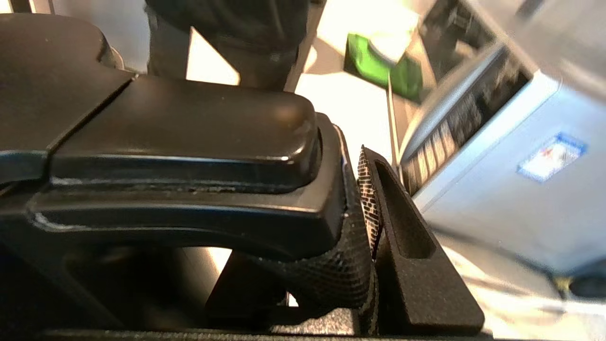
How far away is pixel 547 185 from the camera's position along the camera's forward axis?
1.306ft

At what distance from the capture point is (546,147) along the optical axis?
0.361m

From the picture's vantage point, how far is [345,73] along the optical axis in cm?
86.6

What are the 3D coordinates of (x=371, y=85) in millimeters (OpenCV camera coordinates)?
(191, -245, 864)

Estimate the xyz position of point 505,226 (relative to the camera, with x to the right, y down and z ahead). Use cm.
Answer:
(30.6, 8.2, 45.9)

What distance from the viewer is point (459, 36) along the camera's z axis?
52.7 cm

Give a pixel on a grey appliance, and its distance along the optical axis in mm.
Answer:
(497, 166), 387 mm

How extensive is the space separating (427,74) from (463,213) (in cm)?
31.0

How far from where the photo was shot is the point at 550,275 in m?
0.537

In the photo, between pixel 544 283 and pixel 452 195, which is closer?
pixel 452 195

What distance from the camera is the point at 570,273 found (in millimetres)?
520

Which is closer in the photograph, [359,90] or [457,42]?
[457,42]

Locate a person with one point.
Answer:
[236,29]

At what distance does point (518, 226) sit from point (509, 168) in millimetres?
126

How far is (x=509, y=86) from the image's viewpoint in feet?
1.197

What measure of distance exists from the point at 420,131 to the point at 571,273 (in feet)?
1.170

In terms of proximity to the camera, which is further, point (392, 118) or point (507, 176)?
point (392, 118)

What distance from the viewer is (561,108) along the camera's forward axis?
12.98 inches

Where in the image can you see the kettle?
(179, 137)

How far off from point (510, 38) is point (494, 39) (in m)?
0.024
